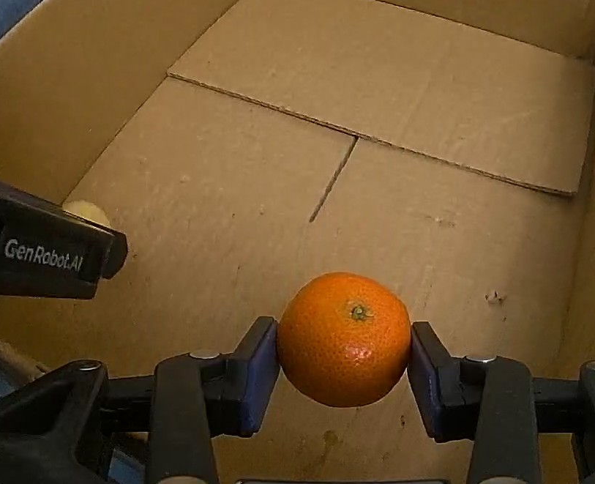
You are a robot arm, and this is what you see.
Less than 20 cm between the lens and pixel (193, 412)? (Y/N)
Y
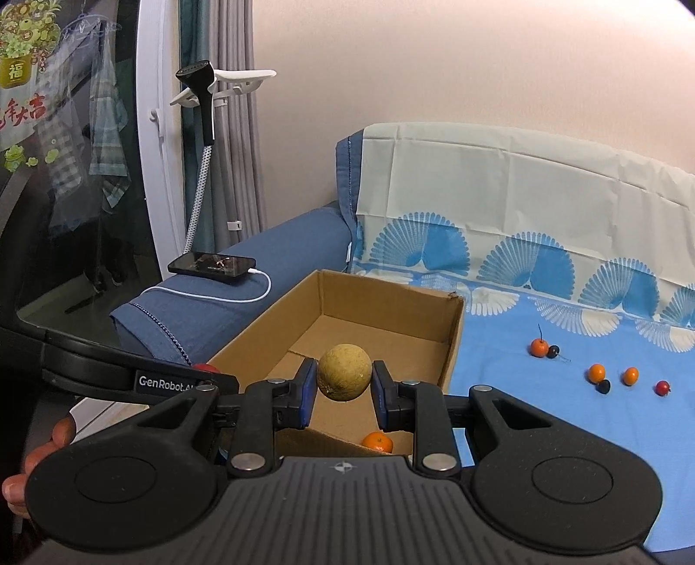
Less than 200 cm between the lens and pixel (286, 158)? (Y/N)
Y
